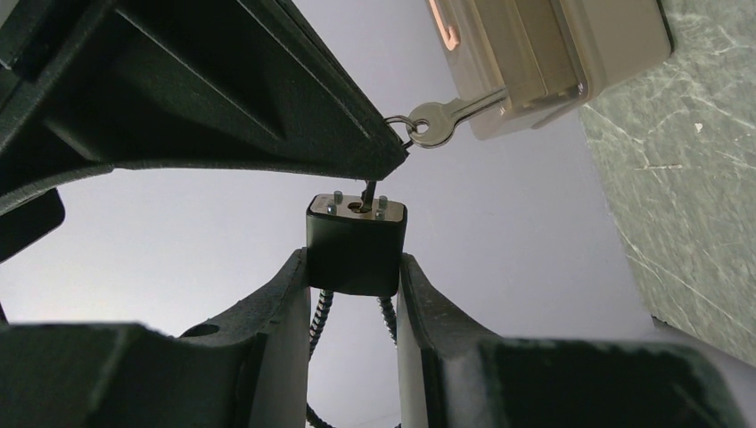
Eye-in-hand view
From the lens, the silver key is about 0.12m away.
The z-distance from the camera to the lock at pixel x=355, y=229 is 0.13m.
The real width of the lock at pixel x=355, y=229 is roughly 0.03m.
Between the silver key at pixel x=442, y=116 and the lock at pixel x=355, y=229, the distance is 0.05m.
